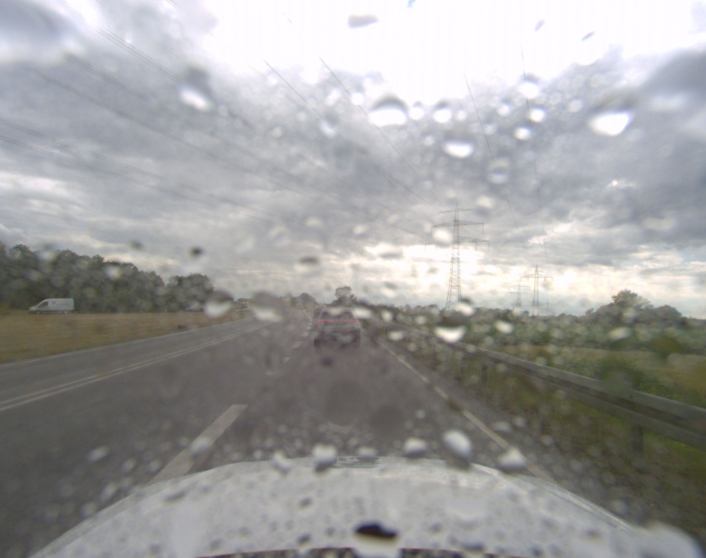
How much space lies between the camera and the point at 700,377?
849 inches

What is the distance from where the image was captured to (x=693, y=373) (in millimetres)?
22859

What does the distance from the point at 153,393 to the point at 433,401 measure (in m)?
5.07

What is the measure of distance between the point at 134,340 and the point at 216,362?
1106 cm

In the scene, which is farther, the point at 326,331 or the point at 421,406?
the point at 326,331

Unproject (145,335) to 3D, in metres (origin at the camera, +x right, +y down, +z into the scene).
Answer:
(-12.93, 3.45, 24.24)

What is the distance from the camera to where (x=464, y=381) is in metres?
8.12

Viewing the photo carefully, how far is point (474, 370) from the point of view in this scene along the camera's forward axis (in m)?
8.27

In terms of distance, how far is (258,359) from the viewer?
463 inches

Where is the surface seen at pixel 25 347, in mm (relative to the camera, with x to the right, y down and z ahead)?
(-14293, 2925, 16765)

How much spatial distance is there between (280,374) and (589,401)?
6376 mm

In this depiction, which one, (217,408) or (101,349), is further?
(101,349)

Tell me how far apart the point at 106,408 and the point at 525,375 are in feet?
21.2

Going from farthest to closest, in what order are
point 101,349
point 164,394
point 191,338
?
point 191,338 > point 101,349 > point 164,394

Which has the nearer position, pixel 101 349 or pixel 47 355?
pixel 47 355

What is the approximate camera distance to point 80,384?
7.93 metres

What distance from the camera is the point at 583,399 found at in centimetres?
441

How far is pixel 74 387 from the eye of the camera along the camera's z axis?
777cm

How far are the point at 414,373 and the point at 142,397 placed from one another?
18.2ft

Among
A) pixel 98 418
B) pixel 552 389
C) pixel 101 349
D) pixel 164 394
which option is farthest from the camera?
pixel 101 349

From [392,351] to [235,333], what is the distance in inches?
527

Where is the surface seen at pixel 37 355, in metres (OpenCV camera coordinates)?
(-10.71, 2.58, 13.06)

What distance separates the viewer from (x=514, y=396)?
6.75 metres
